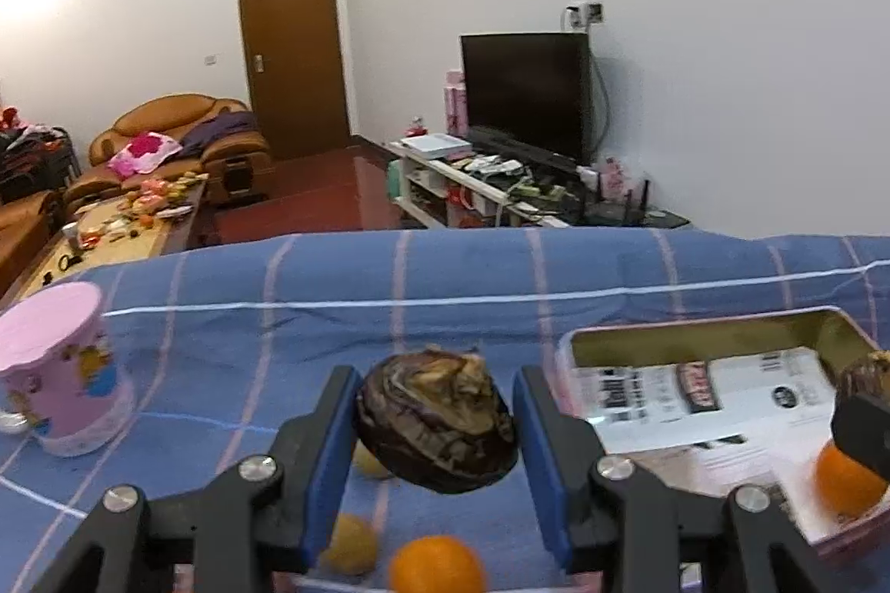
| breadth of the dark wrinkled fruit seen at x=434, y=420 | 3.2 cm |
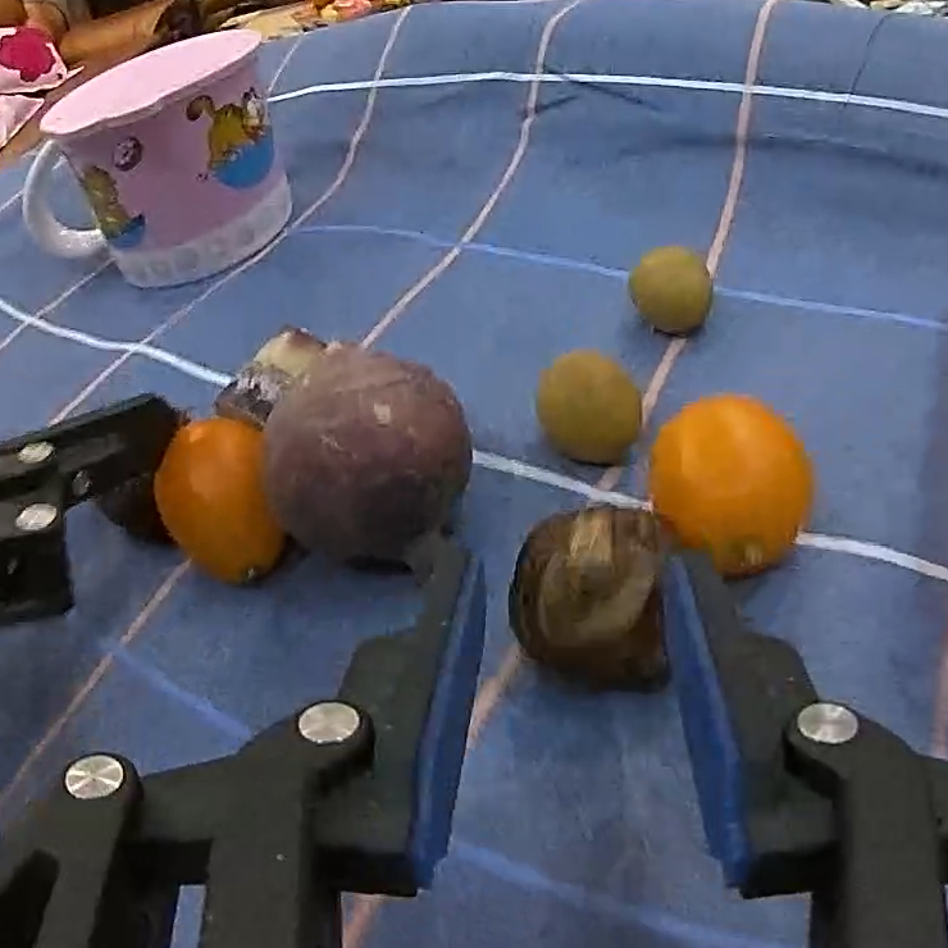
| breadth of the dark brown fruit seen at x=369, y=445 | 4.4 cm |
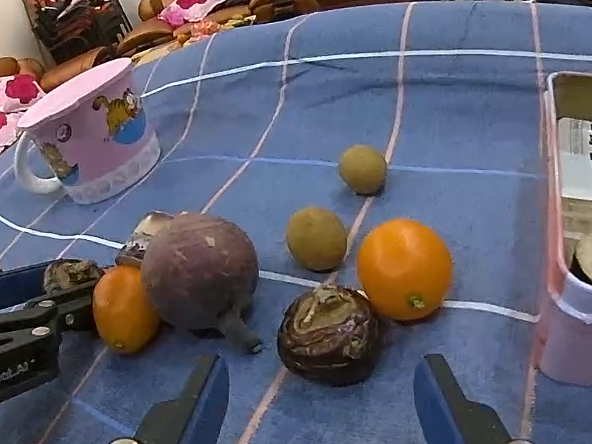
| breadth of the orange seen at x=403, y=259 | 3.5 cm |
